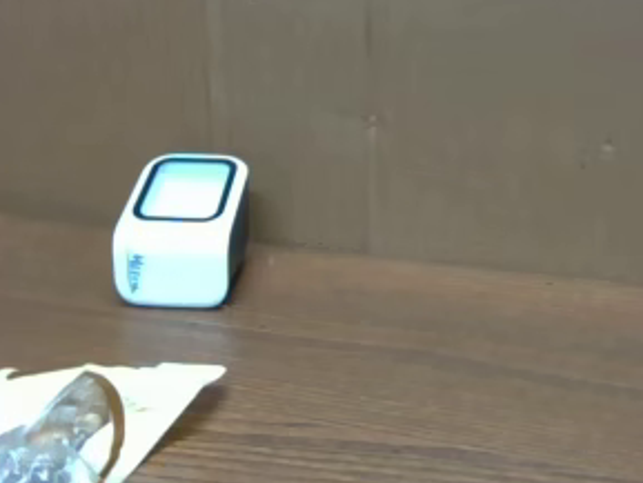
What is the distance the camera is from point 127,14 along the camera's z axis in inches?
25.76

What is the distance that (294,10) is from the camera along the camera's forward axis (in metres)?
0.606

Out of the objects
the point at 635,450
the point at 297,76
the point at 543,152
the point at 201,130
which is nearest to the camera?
the point at 635,450

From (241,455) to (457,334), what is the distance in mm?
195

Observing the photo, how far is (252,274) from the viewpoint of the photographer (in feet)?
2.041

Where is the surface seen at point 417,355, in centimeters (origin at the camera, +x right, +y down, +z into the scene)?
(6.7, 7.9, 49.7)

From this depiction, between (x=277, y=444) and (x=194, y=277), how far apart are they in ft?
0.601

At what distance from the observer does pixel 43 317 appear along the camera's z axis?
556 mm

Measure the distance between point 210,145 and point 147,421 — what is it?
1.070ft

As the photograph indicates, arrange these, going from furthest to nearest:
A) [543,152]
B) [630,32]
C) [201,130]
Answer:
[201,130]
[543,152]
[630,32]

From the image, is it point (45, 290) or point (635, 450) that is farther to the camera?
point (45, 290)

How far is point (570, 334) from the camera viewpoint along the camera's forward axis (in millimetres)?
521

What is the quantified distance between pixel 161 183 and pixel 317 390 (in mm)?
237

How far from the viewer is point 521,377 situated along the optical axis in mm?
471

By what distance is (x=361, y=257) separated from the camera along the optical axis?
65.6 centimetres

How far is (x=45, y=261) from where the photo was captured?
65.7 centimetres

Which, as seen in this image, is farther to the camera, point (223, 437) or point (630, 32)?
point (630, 32)

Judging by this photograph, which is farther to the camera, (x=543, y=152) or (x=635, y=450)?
(x=543, y=152)

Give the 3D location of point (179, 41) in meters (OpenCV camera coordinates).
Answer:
(-0.124, -0.175, 0.649)

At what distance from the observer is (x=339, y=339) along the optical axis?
0.518m

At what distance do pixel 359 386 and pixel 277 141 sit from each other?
0.273 metres

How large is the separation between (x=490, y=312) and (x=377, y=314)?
8.9 cm

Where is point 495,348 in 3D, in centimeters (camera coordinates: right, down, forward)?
(12.4, 7.6, 50.5)
